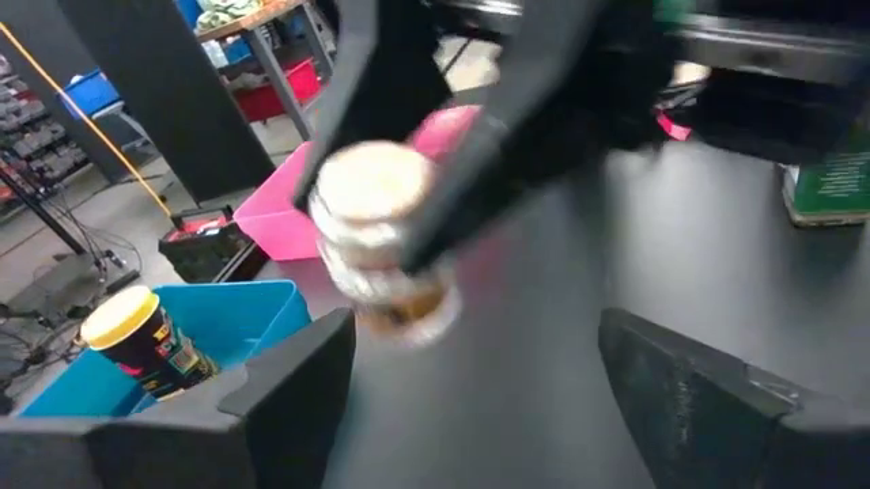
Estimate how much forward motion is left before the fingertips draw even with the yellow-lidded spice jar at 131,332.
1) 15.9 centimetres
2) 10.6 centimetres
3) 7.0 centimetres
1
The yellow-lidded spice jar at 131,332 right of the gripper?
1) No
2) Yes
1
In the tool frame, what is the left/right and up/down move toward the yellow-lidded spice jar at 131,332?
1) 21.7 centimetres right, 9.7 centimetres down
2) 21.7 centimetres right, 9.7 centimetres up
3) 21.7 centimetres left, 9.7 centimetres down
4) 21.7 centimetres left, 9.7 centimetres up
3
